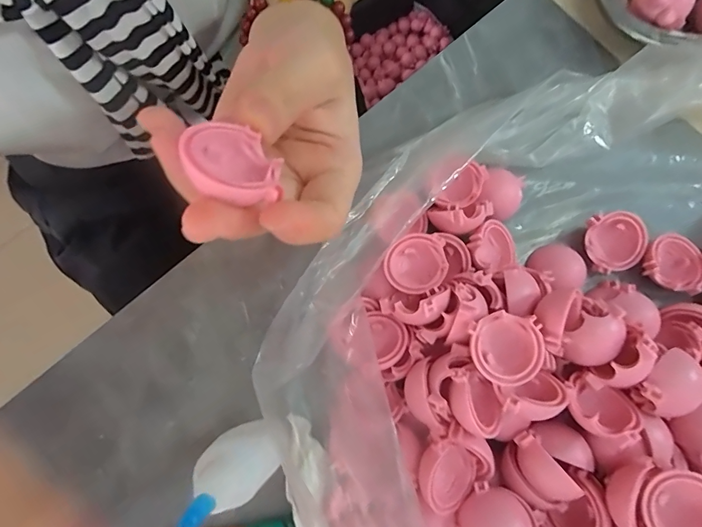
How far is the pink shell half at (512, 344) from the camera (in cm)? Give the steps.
Edges: (503, 310), (503, 387)
Real span: about 3.2 cm
Span in pixels = 387 - 310 = 77 px
Focal length: about 400 px
Depth = focal length * real span / span in pixels = 400 * 3.2 / 77 = 16.6 cm
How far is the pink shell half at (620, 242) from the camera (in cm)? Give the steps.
Edges: (583, 242), (648, 242)
Real span: about 3.4 cm
Span in pixels = 648 - 583 = 65 px
Depth = focal length * real span / span in pixels = 400 * 3.4 / 65 = 20.9 cm
